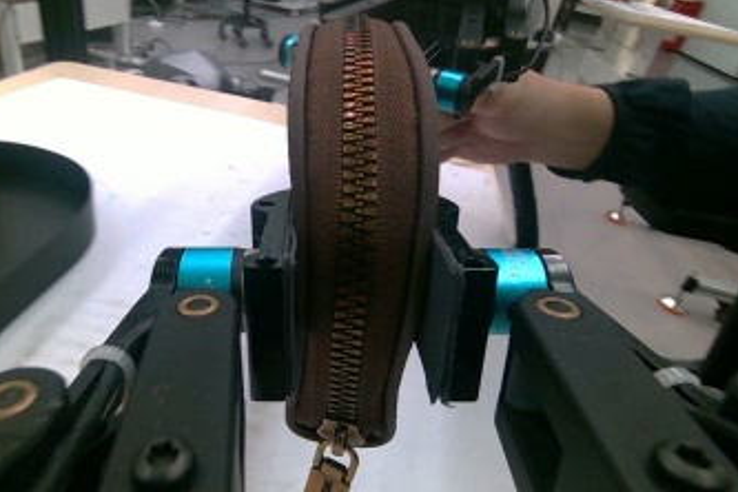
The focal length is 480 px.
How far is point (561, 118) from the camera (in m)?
0.299
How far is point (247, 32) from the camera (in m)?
3.619
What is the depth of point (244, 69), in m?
2.838
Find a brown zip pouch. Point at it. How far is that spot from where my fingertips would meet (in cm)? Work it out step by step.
Where the fingertips would meet: pixel (349, 258), depth: about 11.4 cm
Brown zip pouch: pixel (362, 89), depth: about 8.3 cm
Forward = object depth - fingertip depth = 8.3 - 11.4 = -3.1 cm
Right of the fingertips: about 0.0 cm
Down from the fingertips: about -3.1 cm
Distance = sqrt(forward^2 + right^2 + down^2) = sqrt((-3.1)^2 + 0.0^2 + (-3.1)^2) = 4.4 cm
